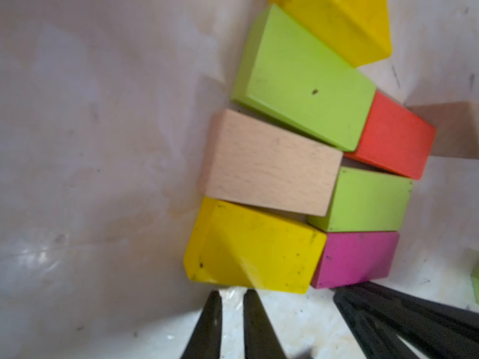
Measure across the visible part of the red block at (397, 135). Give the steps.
True size ≈ 3.1 cm
Opposite edges: (381, 168), (410, 111)
Size in pixels = √((410 − 381)² + (168 − 111)²) = 64 px
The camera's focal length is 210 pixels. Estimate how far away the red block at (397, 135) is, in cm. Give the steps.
Distance = focal length × true size ÷ size in pixels = 210 × 3.1 ÷ 64 = 10.2 cm
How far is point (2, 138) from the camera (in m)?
0.060
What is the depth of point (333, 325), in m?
0.141
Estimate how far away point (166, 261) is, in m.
0.087
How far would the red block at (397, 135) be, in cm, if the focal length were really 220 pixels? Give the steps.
Distance = focal length × true size ÷ size in pixels = 220 × 3.1 ÷ 64 = 10.7 cm
